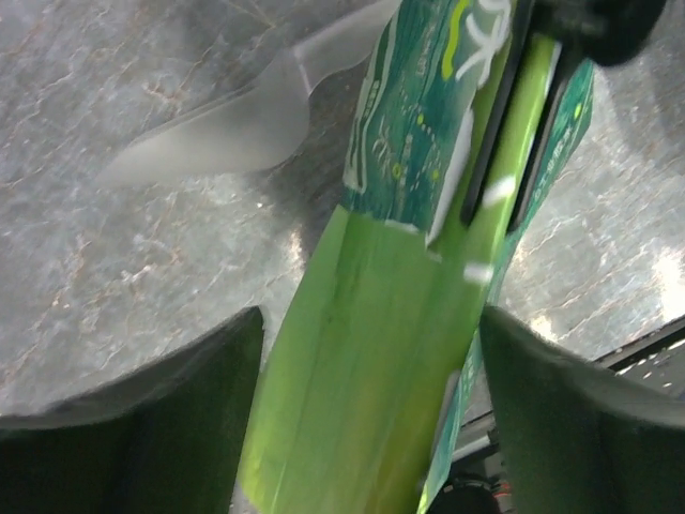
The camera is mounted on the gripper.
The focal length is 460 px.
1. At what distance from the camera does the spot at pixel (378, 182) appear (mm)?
Looks like 174mm.
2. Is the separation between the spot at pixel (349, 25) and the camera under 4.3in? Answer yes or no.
No
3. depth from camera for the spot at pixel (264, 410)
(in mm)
The camera is 182mm from the spot at pixel (264, 410).
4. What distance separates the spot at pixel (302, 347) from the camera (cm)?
16.7cm or so.
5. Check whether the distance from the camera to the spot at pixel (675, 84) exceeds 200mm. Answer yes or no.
Yes
